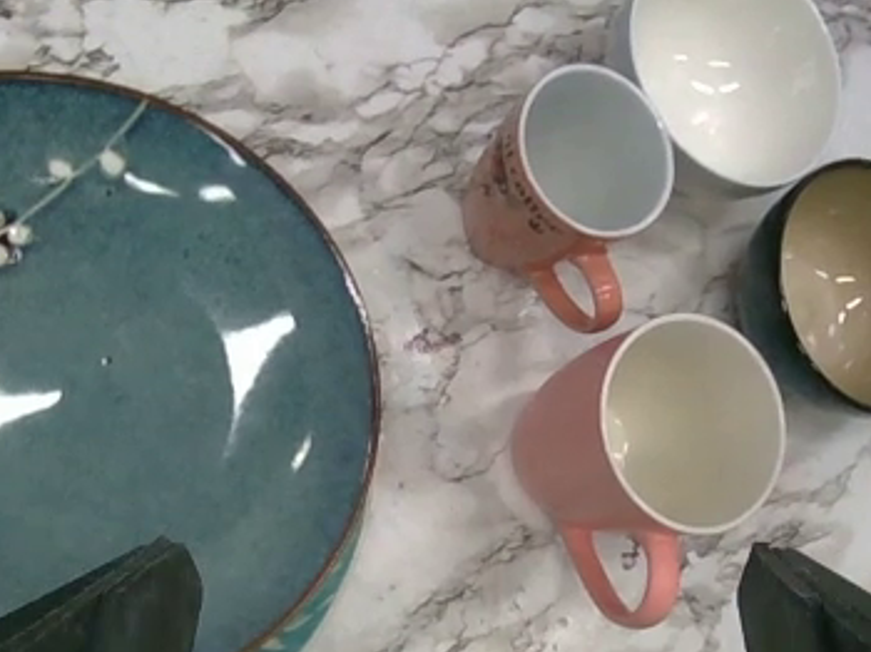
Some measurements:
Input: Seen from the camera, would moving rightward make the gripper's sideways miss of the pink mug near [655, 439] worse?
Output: no
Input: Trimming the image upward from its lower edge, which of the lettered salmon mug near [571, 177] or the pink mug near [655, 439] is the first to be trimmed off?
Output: the pink mug
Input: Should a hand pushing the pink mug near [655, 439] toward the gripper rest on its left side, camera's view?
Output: no
